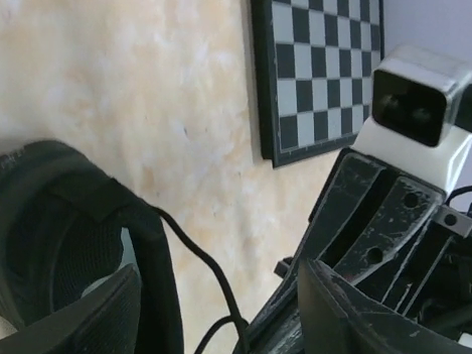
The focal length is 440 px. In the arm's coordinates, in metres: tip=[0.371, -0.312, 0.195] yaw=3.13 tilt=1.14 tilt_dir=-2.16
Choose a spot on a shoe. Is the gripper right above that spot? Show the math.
Shoe: at (49, 226)
Where the gripper would land: (4, 243)
Gap right in the image ≈ -0.017 m, ignoring height (the point only appears right of the landing spot because of the viewpoint)
Gap up in the image ≈ 0.013 m
Image right, in the arm's axes = (cos(yaw), sin(yaw)) = (cos(3.13), sin(3.13)) = (-1.000, 0.012)
Image up, in the arm's axes = (-sin(yaw), cos(yaw)) = (-0.012, -1.000)
Move = gap right · image right + gap up · image up = -0.017 · (-1.000, 0.012) + 0.013 · (-0.012, -1.000) = (0.017, -0.013) m
Goal = tip + move = (0.371, -0.312) + (0.017, -0.013) = (0.388, -0.325) m
Distance to move = √(0.017² + (-0.013)²) = 0.021 m
Lined up (within 0.02 m)? 0.021 ≥ 0.02, so no
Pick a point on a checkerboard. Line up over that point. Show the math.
Checkerboard: at (316, 14)
Where the gripper would land: (4, 243)
Gap right in the image ≈ 0.321 m
Gap up in the image ≈ 0.239 m
Image right, in the arm's axes = (cos(yaw), sin(yaw)) = (cos(3.13), sin(3.13)) = (-1.000, 0.012)
Image up, in the arm's axes = (-sin(yaw), cos(yaw)) = (-0.012, -1.000)
Move = gap right · image right + gap up · image up = 0.321 · (-1.000, 0.012) + 0.239 · (-0.012, -1.000) = (-0.324, -0.235) m
Goal = tip + move = (0.371, -0.312) + (-0.324, -0.235) = (0.047, -0.547) m
Distance to move = √((-0.324)² + (-0.235)²) = 0.400 m
Lined up to begin with (within 0.02 m)? 0.400 ≥ 0.02, so no
